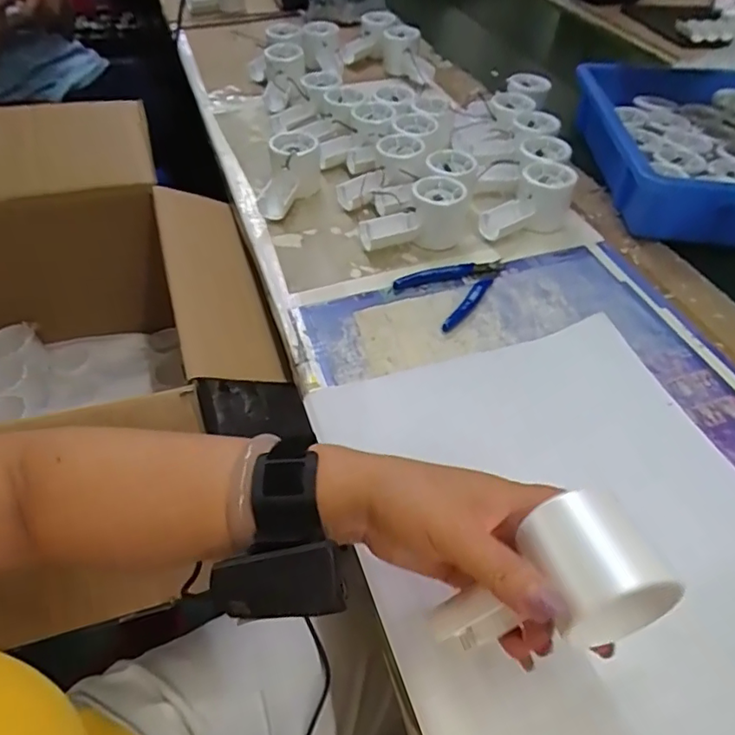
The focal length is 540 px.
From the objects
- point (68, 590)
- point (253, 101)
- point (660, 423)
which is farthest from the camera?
point (253, 101)

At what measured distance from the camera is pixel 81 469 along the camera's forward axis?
0.305 meters

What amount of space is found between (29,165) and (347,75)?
19.63 inches

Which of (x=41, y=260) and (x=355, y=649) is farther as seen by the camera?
(x=41, y=260)

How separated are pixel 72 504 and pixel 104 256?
45.4 centimetres

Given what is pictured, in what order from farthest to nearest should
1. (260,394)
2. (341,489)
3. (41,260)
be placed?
1. (41,260)
2. (260,394)
3. (341,489)

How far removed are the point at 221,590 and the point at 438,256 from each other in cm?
41.6

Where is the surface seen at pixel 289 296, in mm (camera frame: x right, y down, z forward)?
(-77, -70, 536)

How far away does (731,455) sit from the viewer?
0.426 metres

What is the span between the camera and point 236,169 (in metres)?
0.670

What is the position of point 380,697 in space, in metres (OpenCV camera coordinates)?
(0.012, 0.285, 0.469)

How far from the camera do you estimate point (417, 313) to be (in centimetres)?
52.8

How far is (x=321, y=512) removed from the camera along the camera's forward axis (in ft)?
0.958

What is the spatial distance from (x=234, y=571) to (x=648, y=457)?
0.313m

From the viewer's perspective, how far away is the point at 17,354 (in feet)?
2.182

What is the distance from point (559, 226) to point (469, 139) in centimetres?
20.0

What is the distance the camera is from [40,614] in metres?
0.389

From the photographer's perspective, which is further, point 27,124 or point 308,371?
point 27,124

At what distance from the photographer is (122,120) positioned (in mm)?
697

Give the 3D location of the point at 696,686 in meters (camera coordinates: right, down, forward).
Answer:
(0.193, 0.187, 0.319)

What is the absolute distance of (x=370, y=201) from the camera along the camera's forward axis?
2.034ft

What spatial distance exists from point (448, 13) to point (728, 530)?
2.339m
